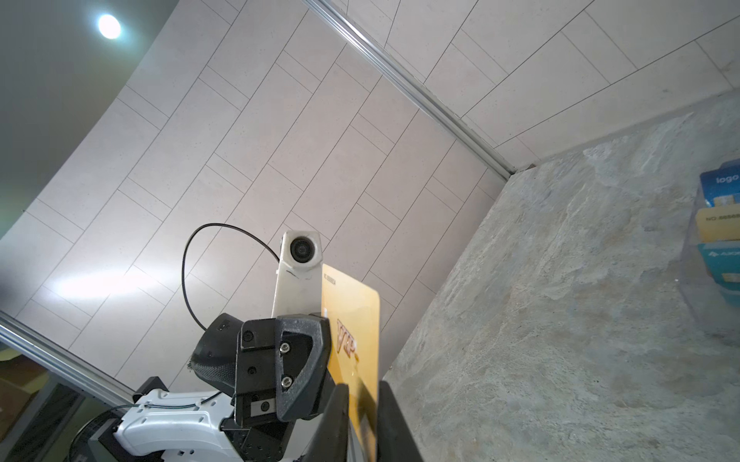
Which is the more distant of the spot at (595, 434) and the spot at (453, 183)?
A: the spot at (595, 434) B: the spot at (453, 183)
B
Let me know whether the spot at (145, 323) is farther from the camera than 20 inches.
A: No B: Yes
B
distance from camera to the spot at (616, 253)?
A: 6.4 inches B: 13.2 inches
B
